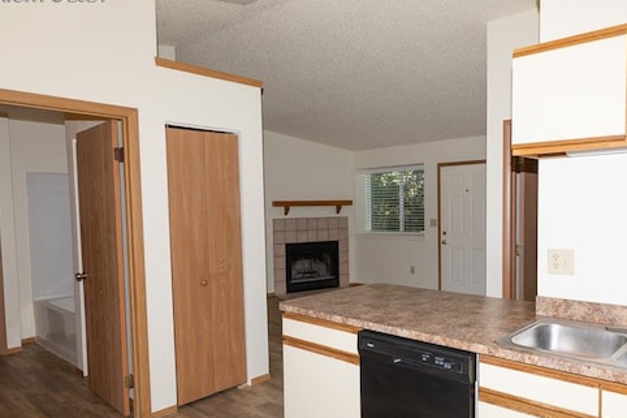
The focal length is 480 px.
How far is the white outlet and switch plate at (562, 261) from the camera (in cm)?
233.0
